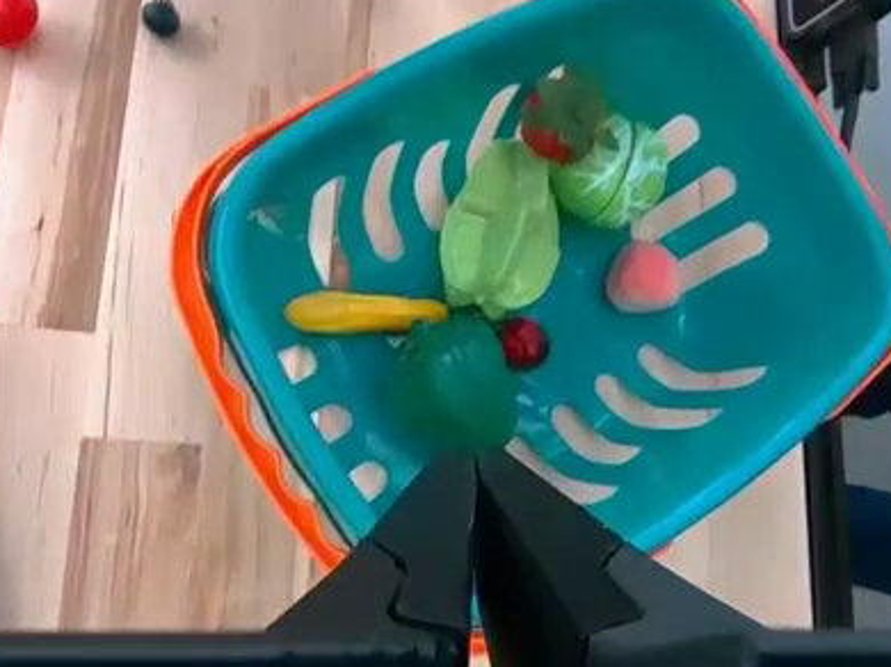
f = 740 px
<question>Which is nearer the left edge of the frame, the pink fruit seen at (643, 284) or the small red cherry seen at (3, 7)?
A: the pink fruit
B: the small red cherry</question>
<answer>B</answer>
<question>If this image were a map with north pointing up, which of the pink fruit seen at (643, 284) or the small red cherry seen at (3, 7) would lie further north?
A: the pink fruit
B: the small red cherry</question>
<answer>B</answer>
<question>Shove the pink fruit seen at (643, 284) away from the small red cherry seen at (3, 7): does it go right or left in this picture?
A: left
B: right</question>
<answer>B</answer>
